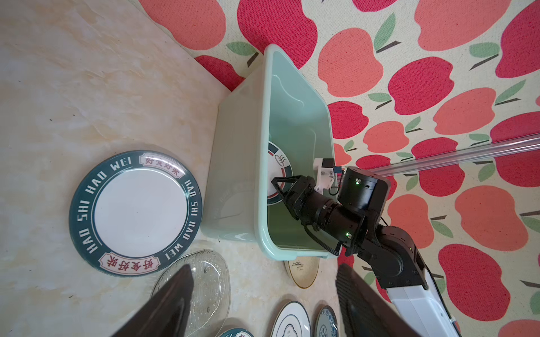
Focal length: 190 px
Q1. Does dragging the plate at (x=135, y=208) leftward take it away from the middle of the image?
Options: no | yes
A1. yes

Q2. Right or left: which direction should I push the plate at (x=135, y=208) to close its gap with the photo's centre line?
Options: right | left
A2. right

